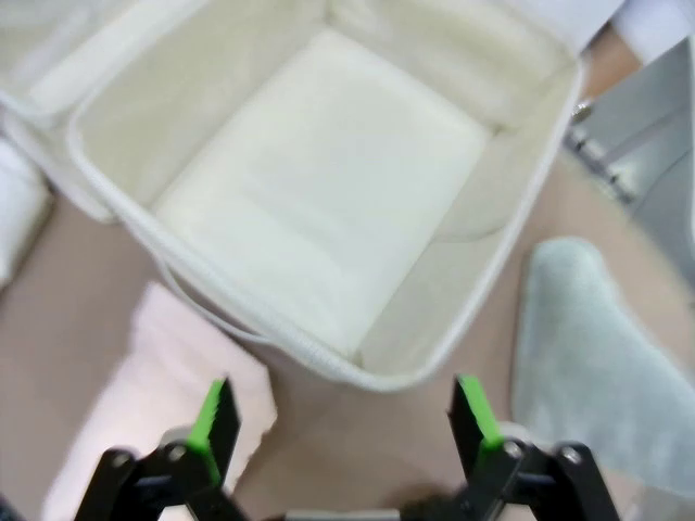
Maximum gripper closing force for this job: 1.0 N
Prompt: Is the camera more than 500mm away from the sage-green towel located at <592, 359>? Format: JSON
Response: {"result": false}

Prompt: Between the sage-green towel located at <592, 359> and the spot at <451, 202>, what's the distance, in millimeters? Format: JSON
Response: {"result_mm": 174}

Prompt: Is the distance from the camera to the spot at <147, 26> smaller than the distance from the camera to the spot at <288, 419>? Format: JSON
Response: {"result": false}

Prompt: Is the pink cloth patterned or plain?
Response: The pink cloth looks plain, with no visible pattern.

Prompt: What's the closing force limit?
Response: The gripper's closing force is limited to 1.0 N.

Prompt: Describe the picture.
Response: A blurry view from above a gripper with green-tipped fingers shows an open, empty cream fabric bin on a brownish surface, with pale pink and grey-green cloths nearby.

